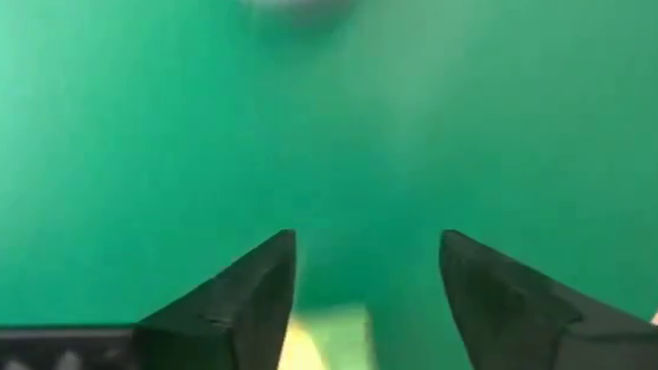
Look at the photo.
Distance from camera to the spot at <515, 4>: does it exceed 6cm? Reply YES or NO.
YES.

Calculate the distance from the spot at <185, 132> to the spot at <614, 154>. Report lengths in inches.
My estimate is 7.2in.

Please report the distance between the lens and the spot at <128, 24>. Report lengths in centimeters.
About 15.6cm.

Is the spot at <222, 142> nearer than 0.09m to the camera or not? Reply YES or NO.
NO.

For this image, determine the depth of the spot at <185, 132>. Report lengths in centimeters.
About 16.1cm.

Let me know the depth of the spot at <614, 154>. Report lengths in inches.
Close to 6.3in.

